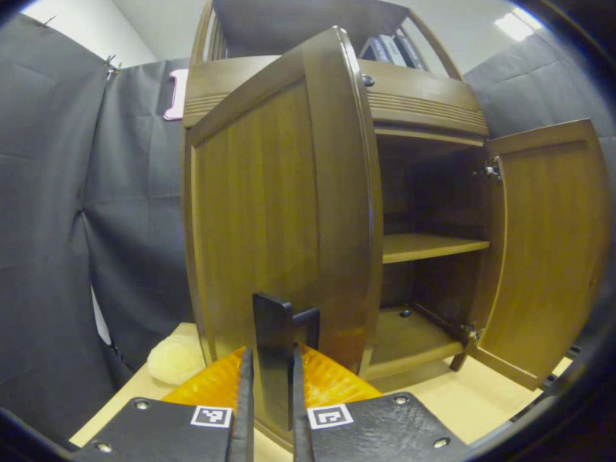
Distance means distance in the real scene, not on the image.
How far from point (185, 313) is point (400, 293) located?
863 millimetres

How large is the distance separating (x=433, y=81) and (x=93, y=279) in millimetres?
1356

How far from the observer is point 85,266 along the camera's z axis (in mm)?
661

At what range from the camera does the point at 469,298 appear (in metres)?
0.461

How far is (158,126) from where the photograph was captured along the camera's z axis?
815mm

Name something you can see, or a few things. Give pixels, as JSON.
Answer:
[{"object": "inner shelf", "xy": [430, 246]}]

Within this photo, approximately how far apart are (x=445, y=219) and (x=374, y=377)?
0.449 metres

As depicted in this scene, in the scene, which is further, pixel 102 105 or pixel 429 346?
pixel 102 105

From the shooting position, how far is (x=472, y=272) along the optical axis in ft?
1.530

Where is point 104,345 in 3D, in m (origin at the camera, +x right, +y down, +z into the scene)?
(-0.856, 0.598, 0.690)

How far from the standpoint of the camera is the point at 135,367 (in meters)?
0.835

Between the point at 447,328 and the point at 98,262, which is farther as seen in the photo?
the point at 98,262

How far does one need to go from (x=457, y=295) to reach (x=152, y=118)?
130.2 cm

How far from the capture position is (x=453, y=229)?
0.528 m

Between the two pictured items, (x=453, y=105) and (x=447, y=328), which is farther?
(x=447, y=328)

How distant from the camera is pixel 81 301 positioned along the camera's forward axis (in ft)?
1.976

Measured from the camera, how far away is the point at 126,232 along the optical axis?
0.795 metres

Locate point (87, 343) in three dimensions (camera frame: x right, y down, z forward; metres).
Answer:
(-0.817, 0.519, 0.564)
